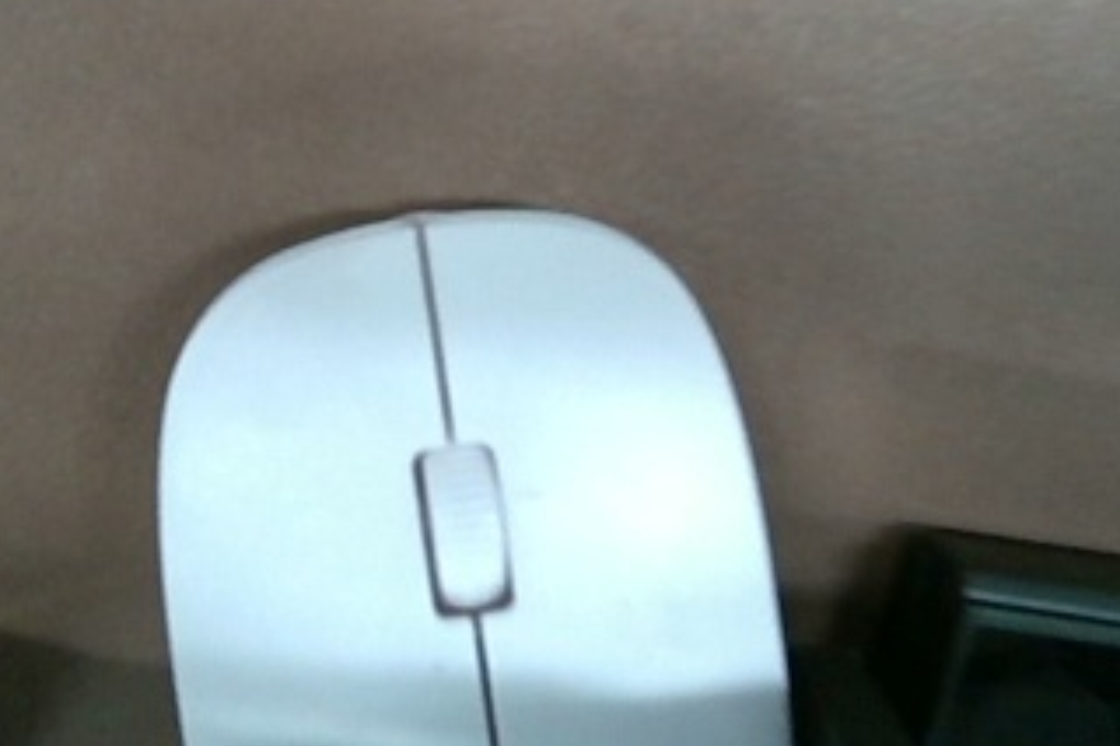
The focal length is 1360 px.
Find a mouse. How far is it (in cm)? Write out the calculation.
Pixel: (463, 649)
Edge pixels: (171, 660), (774, 604)
Span in pixels = sqrt((774 - 171)^2 + (660 - 604)^2) = 606 px
Physical span ≈ 5.6 cm
Depth = focal length * physical span / span in pixels = 1360 * 5.6 / 606 = 12.6 cm
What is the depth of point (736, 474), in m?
0.125
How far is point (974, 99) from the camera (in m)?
0.139
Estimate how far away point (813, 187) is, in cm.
14.0
